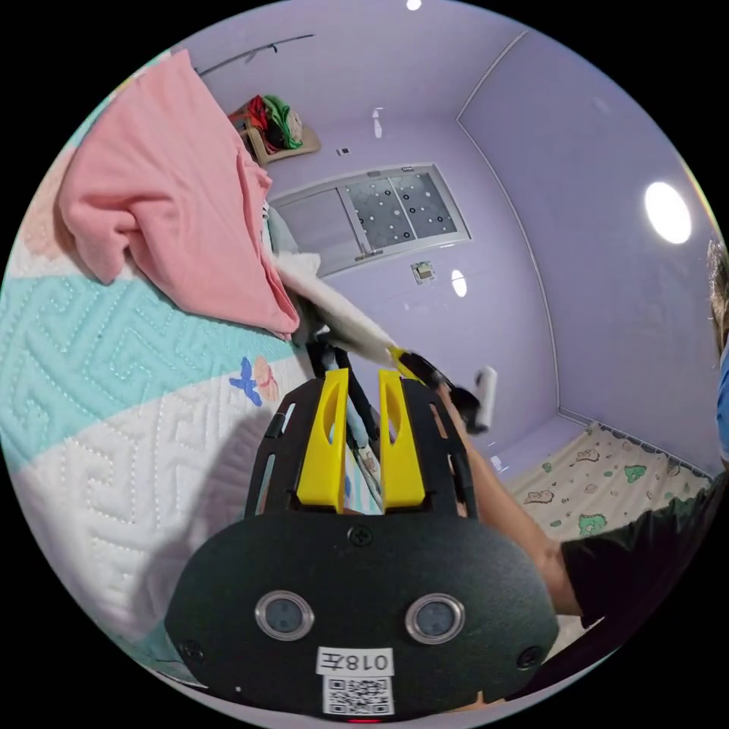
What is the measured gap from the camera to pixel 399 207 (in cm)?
151.7

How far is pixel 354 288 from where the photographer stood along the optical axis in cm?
160.8

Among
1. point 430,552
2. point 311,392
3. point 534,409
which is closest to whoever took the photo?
point 430,552

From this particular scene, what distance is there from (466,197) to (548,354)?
6.244 ft

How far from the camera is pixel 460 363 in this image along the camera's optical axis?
1803mm

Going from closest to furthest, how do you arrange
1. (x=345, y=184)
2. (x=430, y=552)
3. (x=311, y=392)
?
(x=430, y=552) → (x=311, y=392) → (x=345, y=184)

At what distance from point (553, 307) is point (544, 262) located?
0.506 m

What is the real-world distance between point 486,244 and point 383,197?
104.4 cm

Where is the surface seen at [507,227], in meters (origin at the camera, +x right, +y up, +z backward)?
(1.451, 1.477, -1.612)

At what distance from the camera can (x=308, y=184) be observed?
141.9 centimetres

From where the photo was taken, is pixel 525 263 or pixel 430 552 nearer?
pixel 430 552

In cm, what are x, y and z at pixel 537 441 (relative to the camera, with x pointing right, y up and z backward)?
(177.2, -72.8, -172.8)

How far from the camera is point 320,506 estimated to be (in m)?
0.061

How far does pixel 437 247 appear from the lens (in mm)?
1600

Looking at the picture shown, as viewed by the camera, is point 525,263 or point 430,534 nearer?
point 430,534

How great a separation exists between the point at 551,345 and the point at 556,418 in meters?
0.853

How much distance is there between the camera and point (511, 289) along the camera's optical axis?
1.728m

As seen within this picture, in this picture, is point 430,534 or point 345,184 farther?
point 345,184

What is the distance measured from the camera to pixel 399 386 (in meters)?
0.109

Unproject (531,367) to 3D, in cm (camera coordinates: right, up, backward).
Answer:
(177.3, 4.5, -190.4)

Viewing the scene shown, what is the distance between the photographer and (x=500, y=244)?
1.638 meters

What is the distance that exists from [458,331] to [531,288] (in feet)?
3.485

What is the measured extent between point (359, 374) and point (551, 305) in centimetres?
222.4
